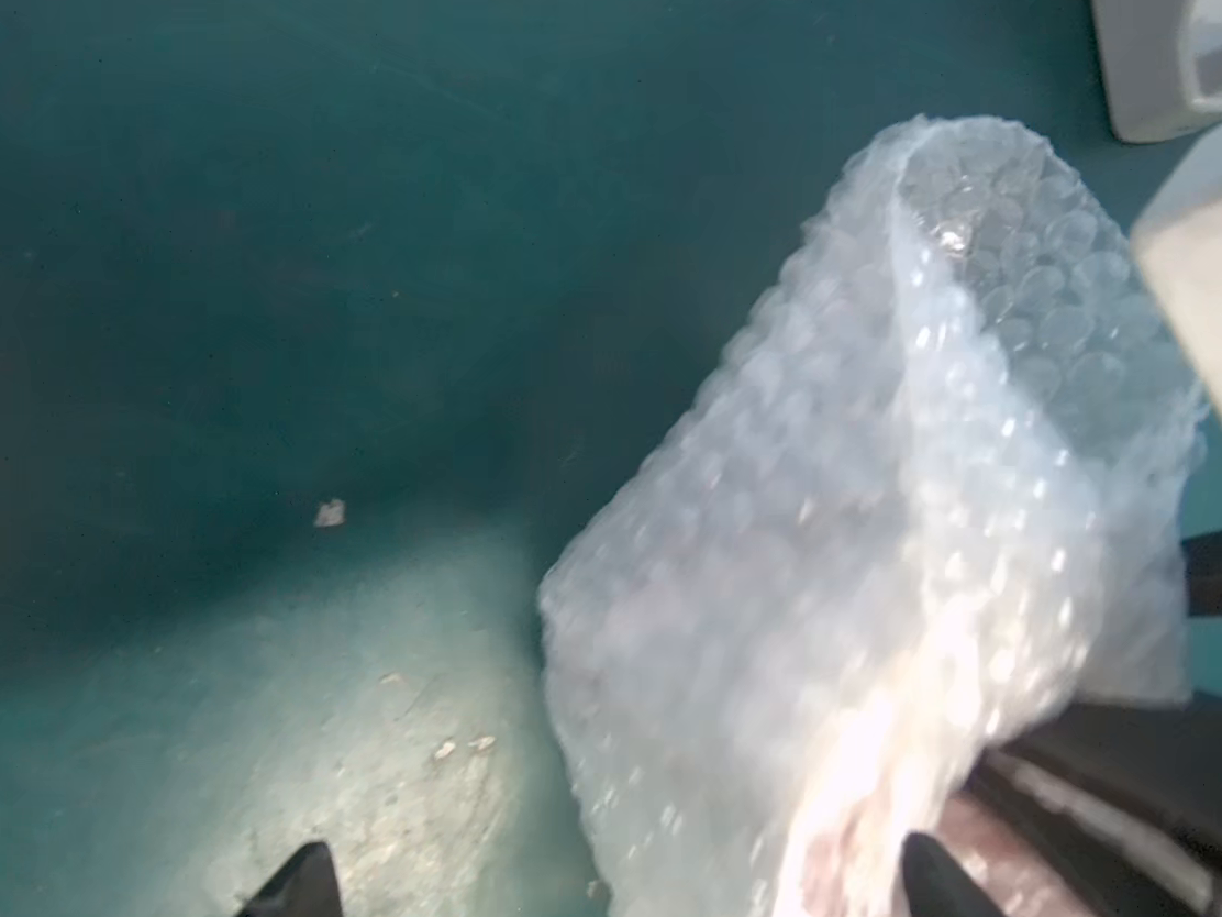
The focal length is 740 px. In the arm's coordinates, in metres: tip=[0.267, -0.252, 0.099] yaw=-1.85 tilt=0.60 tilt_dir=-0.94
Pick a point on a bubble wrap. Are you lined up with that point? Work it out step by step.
Bubble wrap: pixel (910, 544)
Where the gripper would land if lowered vertically: (478, 618)
Offset right in the image: about 0.048 m
Offset up in the image: about 0.028 m
Image right, in the arm's axes = (cos(yaw), sin(yaw)) = (cos(-1.85), sin(-1.85)) = (-0.276, -0.961)
Image up, in the arm's axes = (-sin(yaw), cos(yaw)) = (0.961, -0.276)
Move = offset right * image right + offset up * image up = 0.048 * (-0.276, -0.961) + 0.028 * (0.961, -0.276) = (0.014, -0.054) m
Goal = tip + move = (0.267, -0.252) + (0.014, -0.054) = (0.281, -0.306) m
Length of the move = sqrt(0.014^2 + (-0.054)^2) = 0.056 m
Lined up (within 0.02 m)? 0.056 >= 0.02, so no
